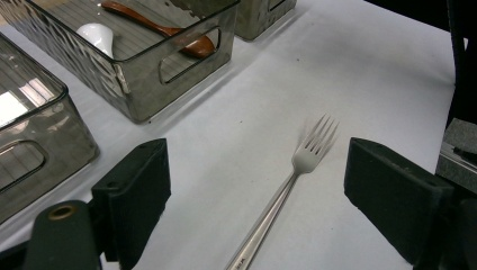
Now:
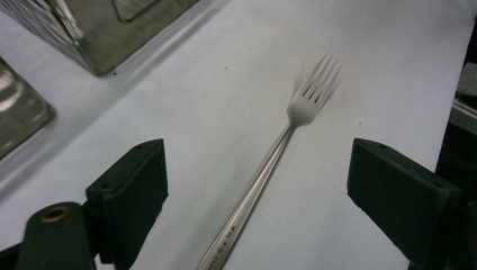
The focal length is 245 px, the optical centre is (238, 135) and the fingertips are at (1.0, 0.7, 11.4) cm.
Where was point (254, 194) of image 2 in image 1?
[262, 231]
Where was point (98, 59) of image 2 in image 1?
[139, 110]
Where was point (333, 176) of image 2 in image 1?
[331, 219]
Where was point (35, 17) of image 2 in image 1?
[98, 78]
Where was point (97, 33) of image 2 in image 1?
[142, 90]
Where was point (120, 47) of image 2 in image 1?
[157, 101]
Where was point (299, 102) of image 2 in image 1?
[302, 153]
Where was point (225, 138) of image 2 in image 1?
[238, 181]
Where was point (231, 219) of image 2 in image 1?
[241, 252]
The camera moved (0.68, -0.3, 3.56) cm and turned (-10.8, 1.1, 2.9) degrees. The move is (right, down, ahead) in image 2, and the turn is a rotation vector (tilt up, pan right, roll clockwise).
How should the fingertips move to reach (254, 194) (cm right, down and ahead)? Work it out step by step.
In image 1: (262, 231)
Lens distortion: small
Without the rotation = (262, 231) rotated by (10.8, -1.1, -2.9) degrees = (260, 180)
Parallax in y = 180 - 194 = -14 px
Pixels from centre = 180 - 135 = 45 px
Depth = (focal length * move down - pixels from centre * move ahead) / parallax = (245 * (-0.3) - 45 * 3.56) / (-14) = (-73.5 - 160.2) / (-14) = -233.7 / (-14) = 16.7 cm
Right of the camera = (x - centre x) * depth / focal length = (254 - 238) * 16.7 / 245 = 1.1 cm
Down from the camera = (y - centre y) * depth / focal length = (194 - 135) * 16.7 / 245 = 4.0 cm
From the fingertips = (right, down, depth) - fingertips = (1.1, 4.0, 16.7) - (1.0, 0.7, 11.4) = (0.1, 3.3, 5.3) cm
Between the fingers? no
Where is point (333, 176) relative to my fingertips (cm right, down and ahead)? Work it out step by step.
In image 1: (331, 219)
Lens distortion: small, but the parallax is too slight for a reliable depth
Depth ≈ 18.5 cm
Right of the camera = (x - centre x) * depth / focal length = (333 - 238) * 18.5 / 245 = 7.2 cm
Down from the camera = (y - centre y) * depth / focal length = (176 - 135) * 18.5 / 245 = 3.1 cm
From the fingertips = (right, down, depth) - fingertips = (7.2, 3.1, 18.5) - (1.0, 0.7, 11.4) = (6.2, 2.4, 7.1) cm
Between the fingers? no
